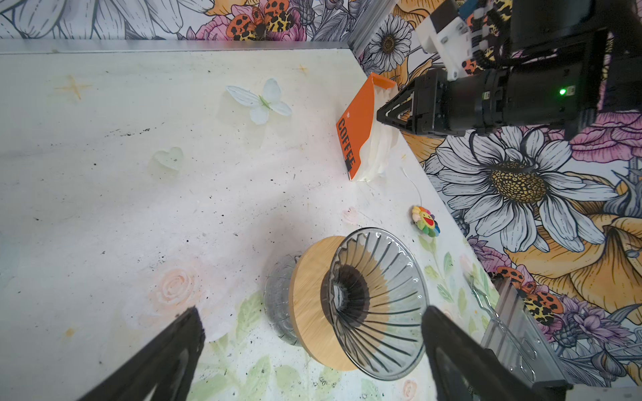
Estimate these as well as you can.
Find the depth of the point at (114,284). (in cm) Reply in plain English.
Close to 23.9 cm.
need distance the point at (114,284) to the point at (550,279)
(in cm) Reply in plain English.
It's about 81.8 cm.
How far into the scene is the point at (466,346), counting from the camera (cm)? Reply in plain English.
The depth is 7.2 cm.
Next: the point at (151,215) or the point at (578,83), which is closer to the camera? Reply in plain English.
It looks like the point at (578,83) is nearer.
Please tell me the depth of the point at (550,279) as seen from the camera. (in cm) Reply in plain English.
I'd say 52.2 cm.
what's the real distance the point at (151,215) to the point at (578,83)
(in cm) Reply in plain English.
About 44.3 cm apart.
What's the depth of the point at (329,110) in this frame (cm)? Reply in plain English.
About 49.4 cm from the camera.
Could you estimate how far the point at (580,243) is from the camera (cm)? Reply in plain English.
Somewhere near 46.5 cm.
